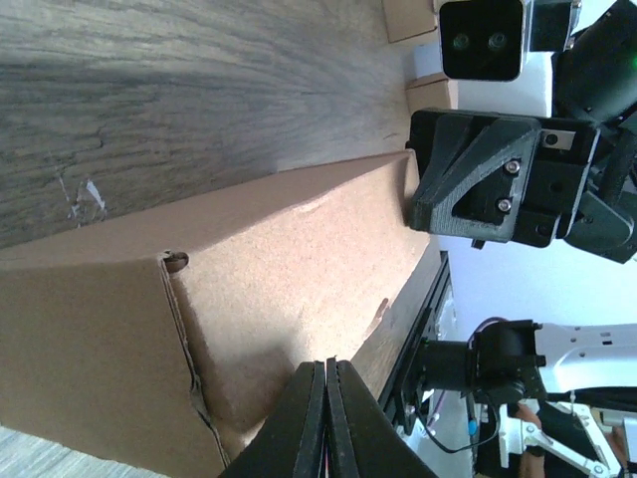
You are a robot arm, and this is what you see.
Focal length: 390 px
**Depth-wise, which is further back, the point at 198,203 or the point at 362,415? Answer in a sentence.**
The point at 198,203 is deeper.

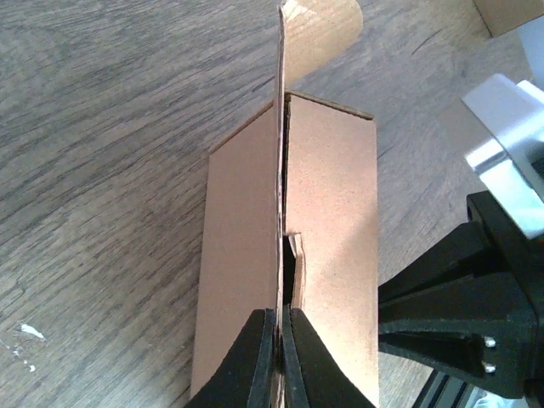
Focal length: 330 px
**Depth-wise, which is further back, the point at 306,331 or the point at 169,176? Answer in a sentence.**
The point at 169,176 is deeper.

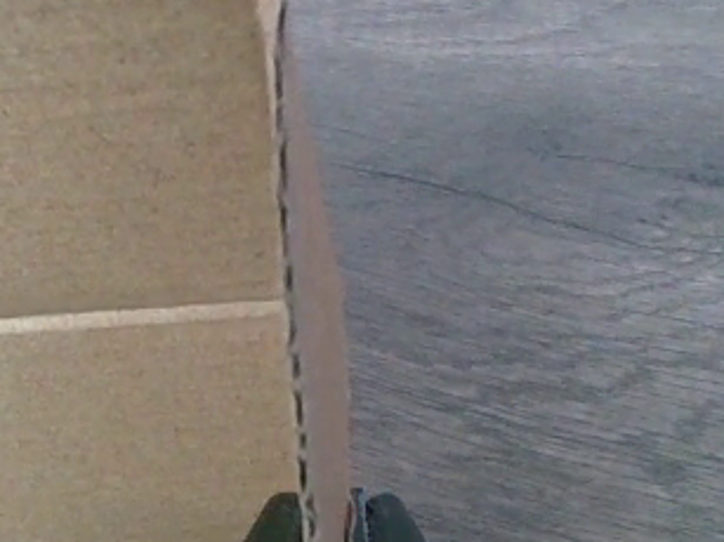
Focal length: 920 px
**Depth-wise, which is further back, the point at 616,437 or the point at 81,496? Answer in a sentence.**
The point at 616,437 is deeper.

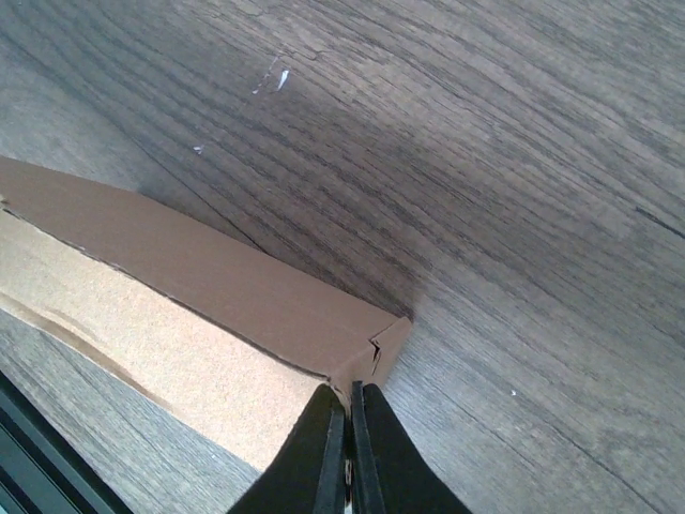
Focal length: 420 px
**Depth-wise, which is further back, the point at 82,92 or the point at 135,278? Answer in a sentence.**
The point at 82,92 is deeper.

